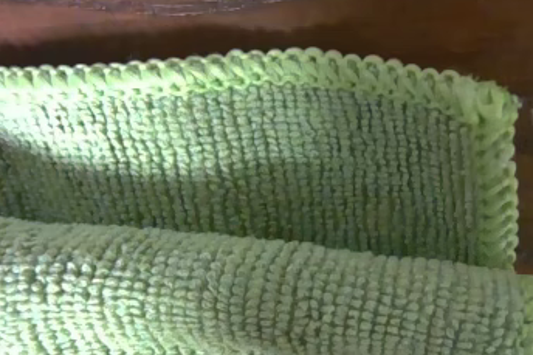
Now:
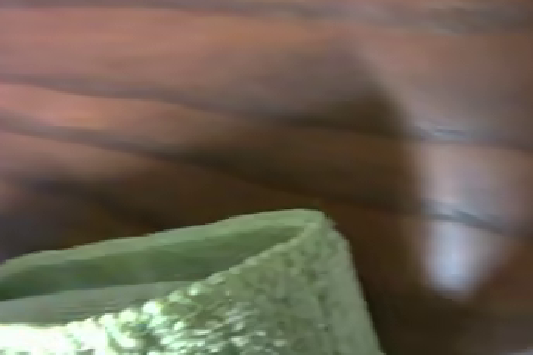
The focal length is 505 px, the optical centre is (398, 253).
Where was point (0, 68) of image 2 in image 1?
out of view
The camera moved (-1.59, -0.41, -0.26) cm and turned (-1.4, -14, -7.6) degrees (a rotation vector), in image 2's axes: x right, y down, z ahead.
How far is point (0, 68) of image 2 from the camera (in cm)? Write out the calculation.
Match in image 1: out of view, so can't triangulate
Estimated depth ~ 11.3 cm
